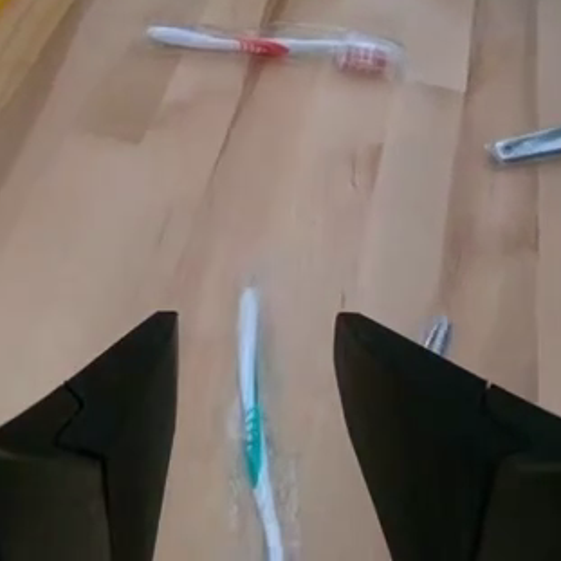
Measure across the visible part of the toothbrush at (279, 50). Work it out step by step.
Real size ≈ 15.6 cm
Edge pixels: (169, 45), (400, 56)
Size in pixels = √((400 - 169)² + (56 - 45)²) = 231 px
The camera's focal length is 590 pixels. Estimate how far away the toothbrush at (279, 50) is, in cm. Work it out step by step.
Depth = focal length × real size / size in pixels = 590 × 15.6 / 231 = 39.8 cm
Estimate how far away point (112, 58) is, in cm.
38.8
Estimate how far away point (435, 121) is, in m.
0.364
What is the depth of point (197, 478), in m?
0.253
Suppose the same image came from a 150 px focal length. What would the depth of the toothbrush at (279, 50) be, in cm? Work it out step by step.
Depth = focal length × real size / size in pixels = 150 × 15.6 / 231 = 10.1 cm
